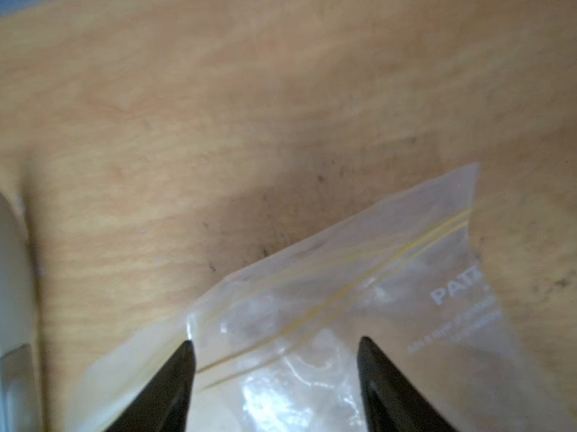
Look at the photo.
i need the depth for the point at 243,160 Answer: ~130 millimetres
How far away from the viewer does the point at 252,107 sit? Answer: ~131 millimetres
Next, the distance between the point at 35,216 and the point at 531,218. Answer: ~268 millimetres
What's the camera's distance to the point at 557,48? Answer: ~121 millimetres
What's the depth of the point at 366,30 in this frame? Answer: ~128 millimetres
